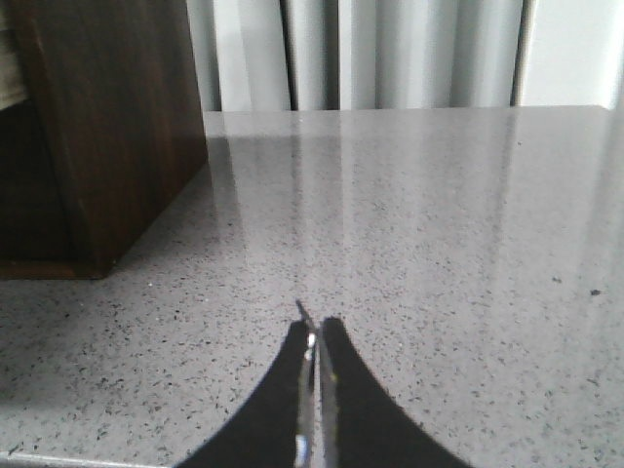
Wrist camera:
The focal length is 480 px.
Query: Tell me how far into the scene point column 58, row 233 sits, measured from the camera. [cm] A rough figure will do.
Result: 29 cm.
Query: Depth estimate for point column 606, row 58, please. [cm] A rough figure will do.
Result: 67 cm.
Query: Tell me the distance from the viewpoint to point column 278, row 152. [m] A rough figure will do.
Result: 0.55 m.
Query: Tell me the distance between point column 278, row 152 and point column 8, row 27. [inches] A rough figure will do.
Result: 13 in.
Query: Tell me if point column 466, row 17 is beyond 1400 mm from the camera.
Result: Nope.
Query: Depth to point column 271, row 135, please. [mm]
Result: 615 mm.
